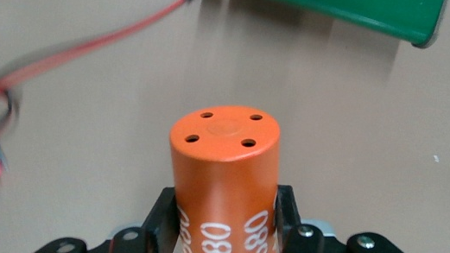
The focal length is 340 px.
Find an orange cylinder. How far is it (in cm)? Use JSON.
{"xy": [225, 145], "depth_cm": 12.5}
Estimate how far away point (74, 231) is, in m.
0.282
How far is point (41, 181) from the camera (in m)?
0.272
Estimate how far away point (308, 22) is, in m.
0.302
